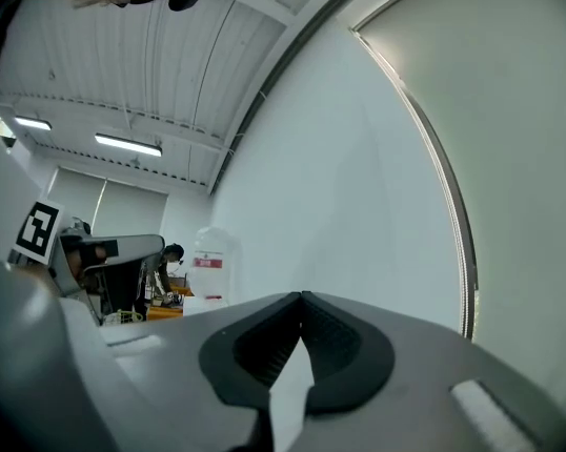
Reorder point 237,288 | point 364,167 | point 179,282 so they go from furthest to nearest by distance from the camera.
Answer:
point 179,282 > point 237,288 > point 364,167

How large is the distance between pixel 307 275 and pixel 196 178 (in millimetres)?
3822

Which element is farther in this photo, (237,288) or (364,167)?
(237,288)

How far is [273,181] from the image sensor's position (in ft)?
2.354

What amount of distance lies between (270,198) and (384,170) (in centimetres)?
51.2

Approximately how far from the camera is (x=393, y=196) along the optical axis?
23.5 cm

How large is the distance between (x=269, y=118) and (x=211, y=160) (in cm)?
215.5

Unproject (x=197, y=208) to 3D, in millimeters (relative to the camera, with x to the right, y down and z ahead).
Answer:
(-2022, -380, 3562)

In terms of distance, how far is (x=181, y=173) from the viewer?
319.5cm

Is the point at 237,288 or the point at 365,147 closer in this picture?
the point at 365,147

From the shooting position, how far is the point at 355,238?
300 millimetres

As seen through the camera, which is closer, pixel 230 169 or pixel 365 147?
pixel 365 147

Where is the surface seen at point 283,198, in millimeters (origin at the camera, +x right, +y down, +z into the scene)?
(1, -106, 598)

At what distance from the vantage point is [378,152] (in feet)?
0.881

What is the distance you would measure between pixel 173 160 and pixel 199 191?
1.063 m

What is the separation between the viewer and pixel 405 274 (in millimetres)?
202

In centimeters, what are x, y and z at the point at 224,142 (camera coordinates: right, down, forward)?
(-83.9, -114.5, 200.9)

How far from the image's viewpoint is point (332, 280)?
335 millimetres

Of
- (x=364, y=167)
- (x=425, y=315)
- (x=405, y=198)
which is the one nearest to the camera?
(x=425, y=315)

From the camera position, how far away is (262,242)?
2.296 feet

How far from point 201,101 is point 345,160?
6.991 ft

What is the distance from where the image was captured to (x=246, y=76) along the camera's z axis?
124.2 centimetres

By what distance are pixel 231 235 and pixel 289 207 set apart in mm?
704
